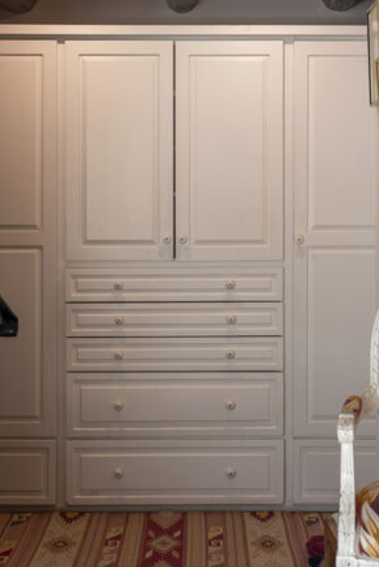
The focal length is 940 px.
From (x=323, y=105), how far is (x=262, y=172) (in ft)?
1.29

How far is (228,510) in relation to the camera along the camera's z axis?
4182 mm

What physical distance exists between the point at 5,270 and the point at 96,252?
399mm

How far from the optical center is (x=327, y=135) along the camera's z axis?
407 centimetres

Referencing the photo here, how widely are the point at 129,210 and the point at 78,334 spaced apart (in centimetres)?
59

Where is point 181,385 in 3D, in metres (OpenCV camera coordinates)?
(-0.03, 0.44, 4.15)

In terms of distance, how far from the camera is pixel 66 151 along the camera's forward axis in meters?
4.07

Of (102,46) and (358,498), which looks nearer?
(358,498)

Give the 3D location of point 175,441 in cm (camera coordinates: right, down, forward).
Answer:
(-6, 69, 416)

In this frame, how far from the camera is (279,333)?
415 cm

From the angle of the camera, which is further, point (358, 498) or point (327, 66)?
point (327, 66)

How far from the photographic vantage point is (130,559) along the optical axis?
11.8 ft

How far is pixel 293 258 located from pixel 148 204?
0.67 m

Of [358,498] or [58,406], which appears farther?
[58,406]

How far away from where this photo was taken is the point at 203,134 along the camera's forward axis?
4.08 meters

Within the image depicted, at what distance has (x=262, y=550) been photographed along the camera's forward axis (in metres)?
3.68

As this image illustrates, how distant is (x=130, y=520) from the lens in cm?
407

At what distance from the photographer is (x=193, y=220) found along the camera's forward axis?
4108mm

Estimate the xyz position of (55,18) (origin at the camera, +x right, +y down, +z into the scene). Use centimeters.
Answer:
(-65, -129, 453)

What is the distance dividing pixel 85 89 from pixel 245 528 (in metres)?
1.97

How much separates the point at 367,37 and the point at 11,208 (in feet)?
5.50
